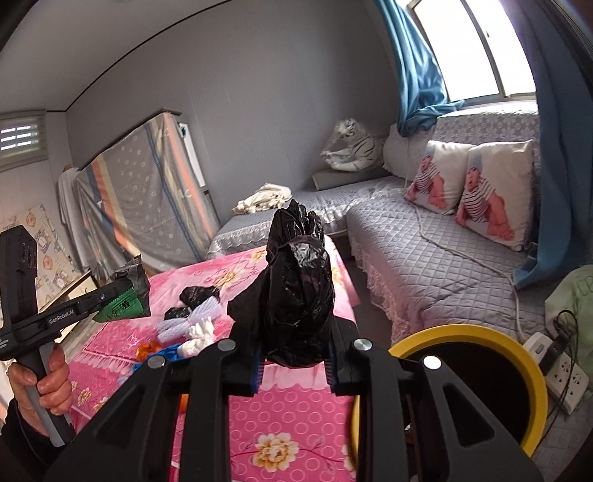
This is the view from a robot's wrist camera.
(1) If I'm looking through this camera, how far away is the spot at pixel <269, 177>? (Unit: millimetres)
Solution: Approximately 2326 mm.
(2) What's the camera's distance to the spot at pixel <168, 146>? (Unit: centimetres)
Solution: The camera is 171.1 cm from the spot at pixel <168, 146>.
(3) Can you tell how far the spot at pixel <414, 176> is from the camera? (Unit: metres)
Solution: Close to 1.502 m.
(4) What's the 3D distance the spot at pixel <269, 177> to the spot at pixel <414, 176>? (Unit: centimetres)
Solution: Around 140.6 cm, point to point.
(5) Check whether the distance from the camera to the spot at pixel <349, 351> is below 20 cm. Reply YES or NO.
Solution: YES
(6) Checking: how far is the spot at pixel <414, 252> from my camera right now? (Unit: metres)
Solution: Looks like 0.699 m.
